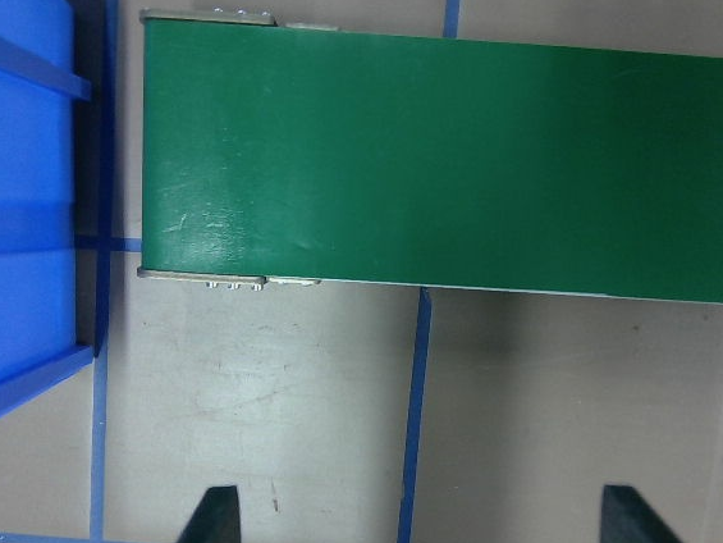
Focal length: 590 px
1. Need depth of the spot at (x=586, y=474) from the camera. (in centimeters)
45.3cm
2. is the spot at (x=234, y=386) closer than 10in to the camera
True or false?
False
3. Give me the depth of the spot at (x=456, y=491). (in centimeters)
45.7cm
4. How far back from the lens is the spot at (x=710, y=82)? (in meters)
0.362m
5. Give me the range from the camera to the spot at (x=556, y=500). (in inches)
18.0in
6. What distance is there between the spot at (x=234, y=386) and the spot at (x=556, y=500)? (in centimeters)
26.5cm
